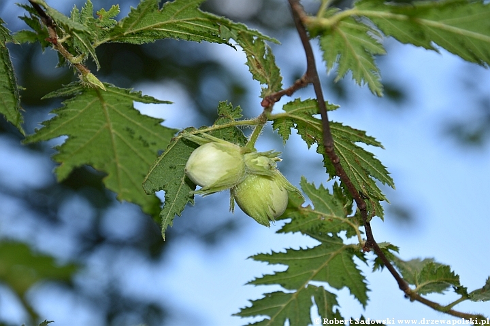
**Question:** Which is closer to where the photo was taken from, the deeply lobed leaf at (107, 138) or the green hazelnut at (216, 166)?
**Answer:** the green hazelnut

**Question:** What's the grasp width for the green hazelnut at (216, 166) in millimetres?
**Answer:** 15 mm

**Question:** is the deeply lobed leaf at (107, 138) thinner than 25 mm across
**Answer:** no

**Question:** how far is it the green hazelnut at (216, 166) to the deeply lobed leaf at (107, 138)
Give it in millimetres.
**Answer:** 59 mm

